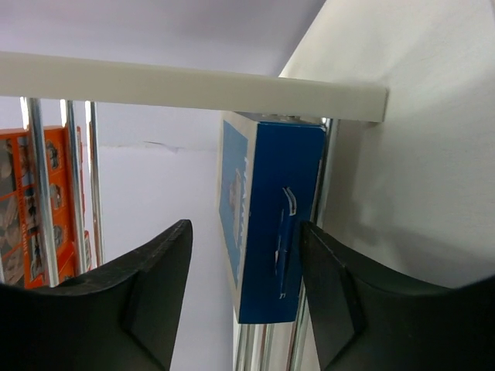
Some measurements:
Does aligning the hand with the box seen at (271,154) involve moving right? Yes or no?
Yes.
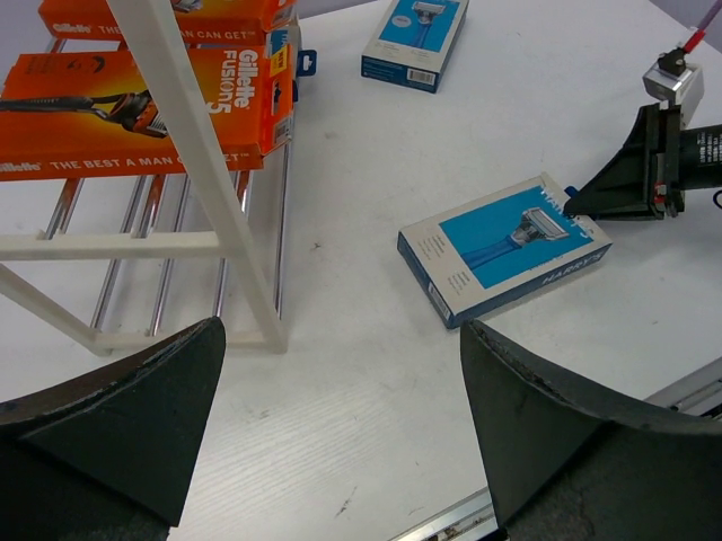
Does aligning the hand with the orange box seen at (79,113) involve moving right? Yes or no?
No.
